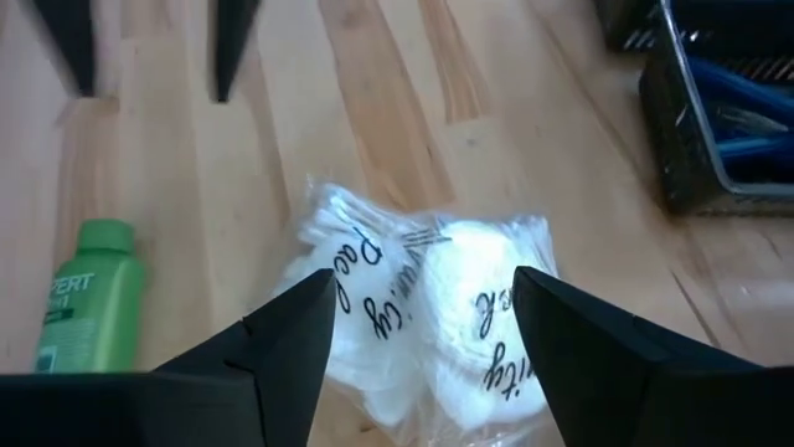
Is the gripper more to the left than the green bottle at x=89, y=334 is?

no

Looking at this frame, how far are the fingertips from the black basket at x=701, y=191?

Distance from the claw tips to the black basket at x=701, y=191 is estimated at 14.5 cm.

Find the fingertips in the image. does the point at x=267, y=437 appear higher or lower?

The point at x=267, y=437 is lower in the image.

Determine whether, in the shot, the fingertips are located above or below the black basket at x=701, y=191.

In the shot, the fingertips are below the black basket at x=701, y=191.

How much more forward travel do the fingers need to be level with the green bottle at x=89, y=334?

Depth-wise, along the approach, the green bottle at x=89, y=334 lies in front of the fingers by 4.1 cm.

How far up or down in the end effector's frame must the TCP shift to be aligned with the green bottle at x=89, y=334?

In gripper coordinates, the vertical correction needed to align with the green bottle at x=89, y=334 is 4.6 cm down.

